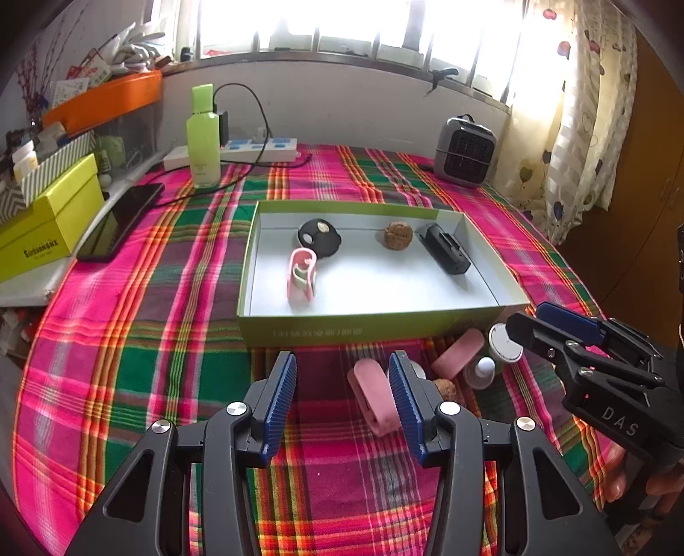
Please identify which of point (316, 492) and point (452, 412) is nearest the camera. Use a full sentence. Between point (316, 492) and point (452, 412), the one more in the foreground is point (452, 412).
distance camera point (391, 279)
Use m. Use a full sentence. The camera's distance to point (391, 279) comes out to 0.241 metres.
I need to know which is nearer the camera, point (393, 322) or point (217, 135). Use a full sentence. Between point (393, 322) and point (217, 135), the one that comes first in depth is point (393, 322).
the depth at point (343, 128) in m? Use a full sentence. Point (343, 128) is at a depth of 0.556 metres.
